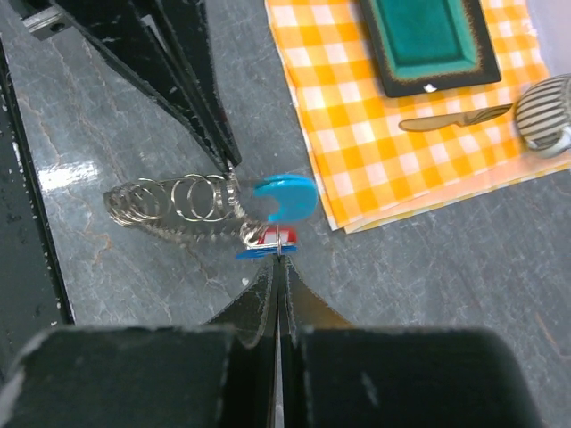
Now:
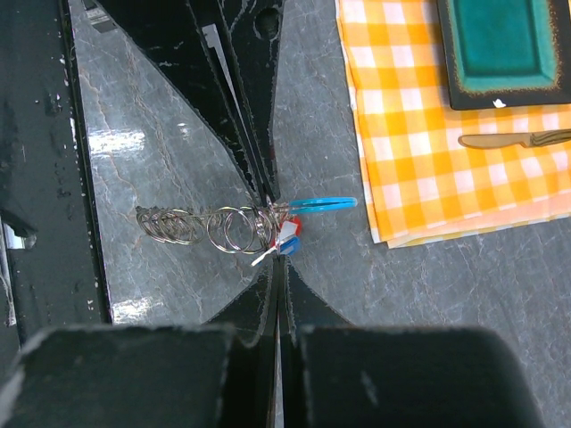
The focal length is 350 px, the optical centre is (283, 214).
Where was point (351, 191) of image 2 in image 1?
hidden
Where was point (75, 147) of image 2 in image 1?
[21, 171]
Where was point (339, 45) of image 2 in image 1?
[275, 49]
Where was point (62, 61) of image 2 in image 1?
[0, 87]
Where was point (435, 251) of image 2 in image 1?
[392, 232]
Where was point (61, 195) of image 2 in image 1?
[11, 220]
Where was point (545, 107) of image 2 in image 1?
[473, 88]
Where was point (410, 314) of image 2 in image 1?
[376, 294]
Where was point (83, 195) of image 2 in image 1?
[35, 218]
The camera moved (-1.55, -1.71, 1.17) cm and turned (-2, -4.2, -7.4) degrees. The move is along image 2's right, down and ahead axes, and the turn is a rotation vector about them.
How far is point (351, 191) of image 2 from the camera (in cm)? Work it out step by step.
In image 1: hidden, so can't triangulate
Depth ≈ 36.1 cm
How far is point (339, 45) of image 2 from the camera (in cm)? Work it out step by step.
In image 1: (275, 49)
Lens distortion: small
With the camera's turn undone = (275, 49) rotated by (2, 4.2, 7.4) degrees = (323, 35)
Disparity in x = 323 - 339 = -16 px
Pixels from centre = 323 - 283 = 40 px
Depth = (focal length * move right - pixels from centre * move ahead) / disparity = (350 * (-1.55) - 40 * 1.17) / (-16) = (-542.5 - 46.8) / (-16) = -589.3 / (-16) = 36.8 cm
